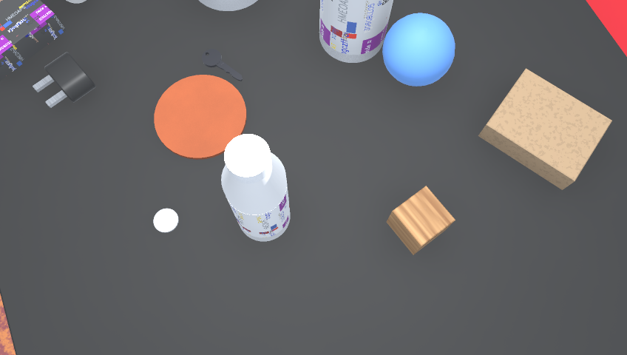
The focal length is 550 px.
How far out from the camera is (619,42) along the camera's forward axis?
2.793ft

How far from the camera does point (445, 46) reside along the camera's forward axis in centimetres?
48.4

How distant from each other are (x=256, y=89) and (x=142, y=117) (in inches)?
4.44

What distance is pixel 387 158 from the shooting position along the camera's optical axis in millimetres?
511

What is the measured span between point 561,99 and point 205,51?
1.124 feet

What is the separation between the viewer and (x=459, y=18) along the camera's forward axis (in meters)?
0.56

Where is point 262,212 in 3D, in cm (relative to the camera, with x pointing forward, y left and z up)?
(39.8, 3.7, -2.6)

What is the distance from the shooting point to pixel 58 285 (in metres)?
0.47

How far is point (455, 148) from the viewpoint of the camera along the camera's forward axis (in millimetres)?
515

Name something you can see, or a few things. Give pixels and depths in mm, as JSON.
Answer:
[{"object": "coaster", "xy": [200, 116], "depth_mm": 519}, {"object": "cube", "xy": [420, 220], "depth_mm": 453}, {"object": "bottle", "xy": [256, 188], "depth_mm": 368}, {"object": "coin", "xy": [165, 220], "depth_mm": 487}]

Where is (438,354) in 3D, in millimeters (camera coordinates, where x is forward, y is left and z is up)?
(454, -104, -147)

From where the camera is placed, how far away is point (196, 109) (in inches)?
20.52

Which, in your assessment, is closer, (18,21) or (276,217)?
(276,217)

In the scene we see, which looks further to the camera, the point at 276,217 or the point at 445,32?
the point at 445,32

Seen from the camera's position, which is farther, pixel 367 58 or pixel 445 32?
pixel 367 58

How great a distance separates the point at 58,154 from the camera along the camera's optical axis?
509 millimetres

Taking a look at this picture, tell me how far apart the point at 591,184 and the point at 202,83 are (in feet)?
1.24

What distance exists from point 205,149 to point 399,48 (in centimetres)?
19.9
